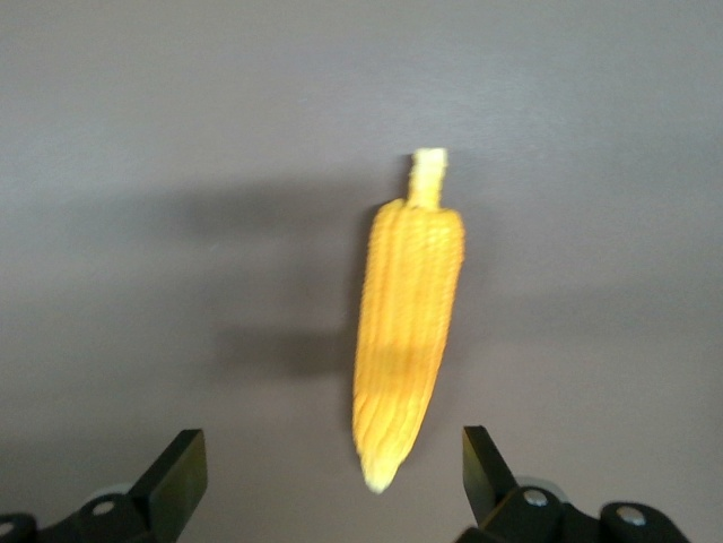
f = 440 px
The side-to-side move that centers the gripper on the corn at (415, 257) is 3.8cm to the right.
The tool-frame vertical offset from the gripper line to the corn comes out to 6.0cm up.
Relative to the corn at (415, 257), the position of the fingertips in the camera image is lower.
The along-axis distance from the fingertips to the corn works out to 6.8cm.
